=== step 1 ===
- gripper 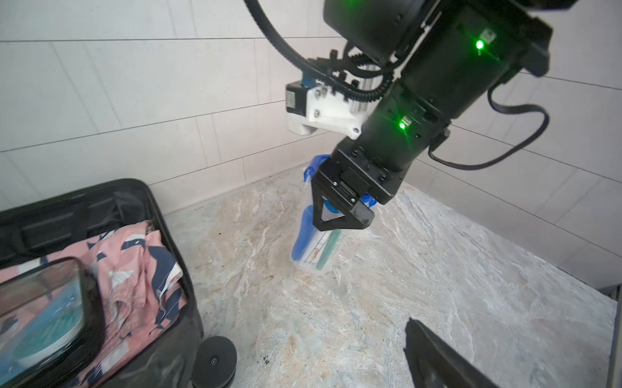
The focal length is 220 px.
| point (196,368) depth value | 271 mm |
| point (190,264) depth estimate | 422 mm |
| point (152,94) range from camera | 436 mm |
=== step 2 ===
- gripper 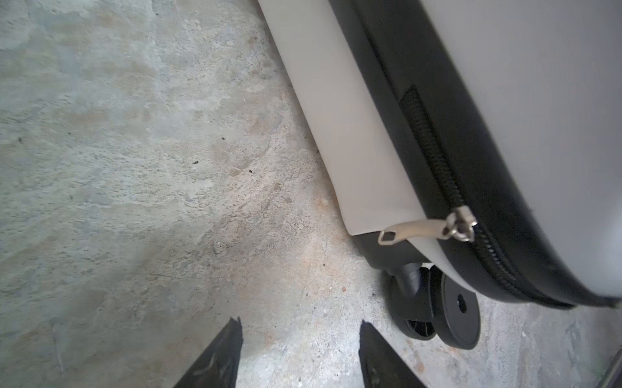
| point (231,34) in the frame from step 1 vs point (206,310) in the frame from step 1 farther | point (231,34) in the frame from step 1 |
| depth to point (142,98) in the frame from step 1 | 432 mm |
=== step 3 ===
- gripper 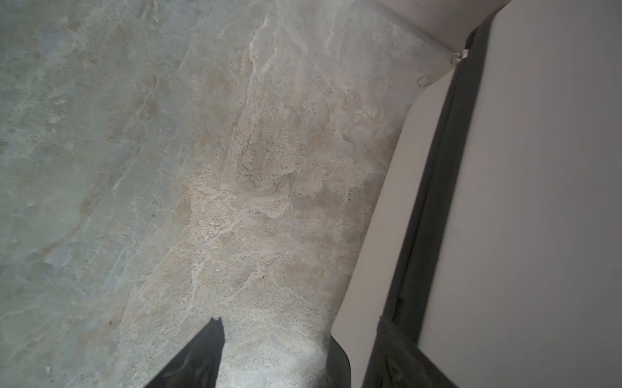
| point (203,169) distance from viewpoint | 221 mm |
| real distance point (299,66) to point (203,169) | 167 mm |
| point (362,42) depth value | 304 mm |
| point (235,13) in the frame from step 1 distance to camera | 448 mm |
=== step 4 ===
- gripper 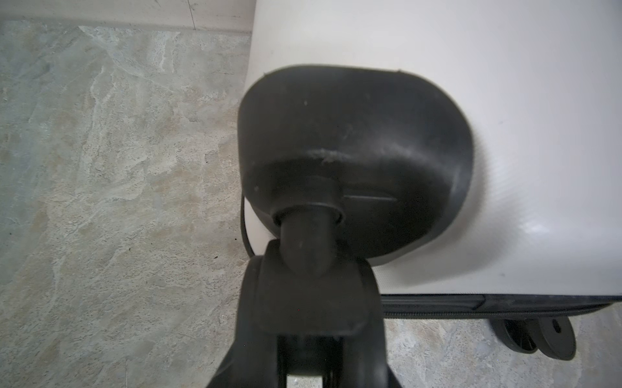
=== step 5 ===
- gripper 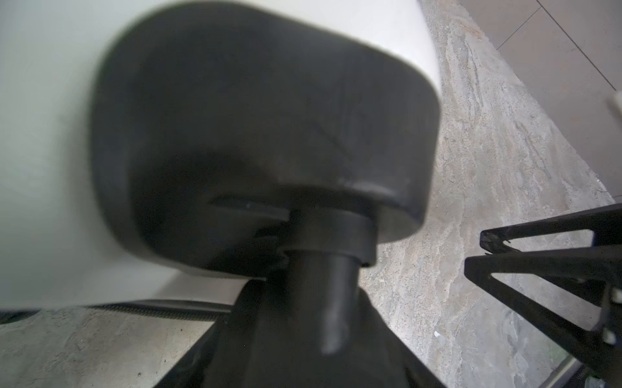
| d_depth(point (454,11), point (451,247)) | 150 mm |
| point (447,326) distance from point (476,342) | 39 mm |
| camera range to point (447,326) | 252 mm |
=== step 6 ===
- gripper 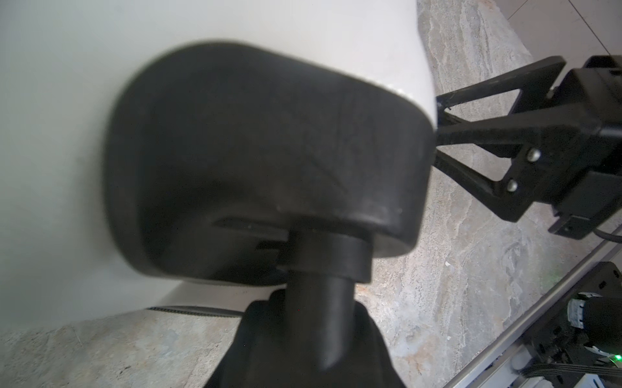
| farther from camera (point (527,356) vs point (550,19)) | point (550,19) |
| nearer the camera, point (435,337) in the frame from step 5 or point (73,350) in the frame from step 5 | point (73,350) in the frame from step 5 |
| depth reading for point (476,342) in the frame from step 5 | 252 mm |
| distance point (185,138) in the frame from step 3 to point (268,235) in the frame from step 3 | 125 mm |
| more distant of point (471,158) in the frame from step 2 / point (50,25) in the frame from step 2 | point (50,25) in the frame from step 2 |
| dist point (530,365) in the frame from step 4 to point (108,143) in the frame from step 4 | 562 mm |
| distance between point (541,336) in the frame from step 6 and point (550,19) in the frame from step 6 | 580 mm |
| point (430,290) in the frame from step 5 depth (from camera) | 261 mm |
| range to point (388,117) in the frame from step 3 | 299 mm |
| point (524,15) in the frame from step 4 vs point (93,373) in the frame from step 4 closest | point (524,15) in the frame from step 4 |
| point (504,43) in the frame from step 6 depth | 428 mm |
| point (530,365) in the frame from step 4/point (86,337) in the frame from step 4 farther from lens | point (530,365) in the frame from step 4 |
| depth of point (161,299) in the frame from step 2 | 131 mm |
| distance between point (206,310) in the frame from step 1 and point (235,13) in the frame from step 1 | 541 mm |
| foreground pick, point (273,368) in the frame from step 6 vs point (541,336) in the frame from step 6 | point (273,368) in the frame from step 6 |
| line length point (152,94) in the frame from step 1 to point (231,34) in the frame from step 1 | 200 mm |
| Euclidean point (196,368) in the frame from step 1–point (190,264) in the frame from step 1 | 191 mm |
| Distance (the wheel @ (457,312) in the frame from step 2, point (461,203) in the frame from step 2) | 106 mm |
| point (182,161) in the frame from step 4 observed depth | 275 mm |
